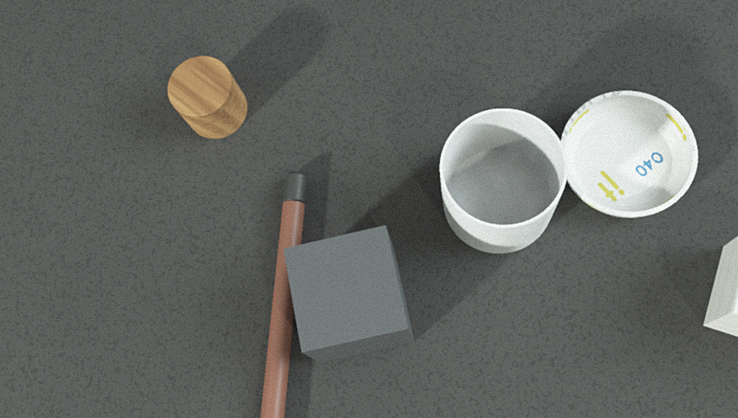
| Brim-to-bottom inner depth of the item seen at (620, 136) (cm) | 1.0 cm |
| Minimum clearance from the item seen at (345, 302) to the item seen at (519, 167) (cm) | 2.6 cm |
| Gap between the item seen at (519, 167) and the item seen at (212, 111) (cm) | 9.7 cm |
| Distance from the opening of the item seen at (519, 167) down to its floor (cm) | 4.1 cm |
